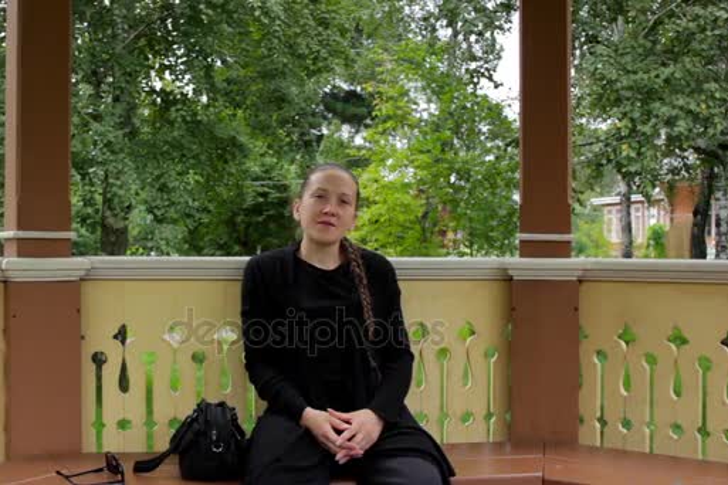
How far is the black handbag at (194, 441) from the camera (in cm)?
246.7
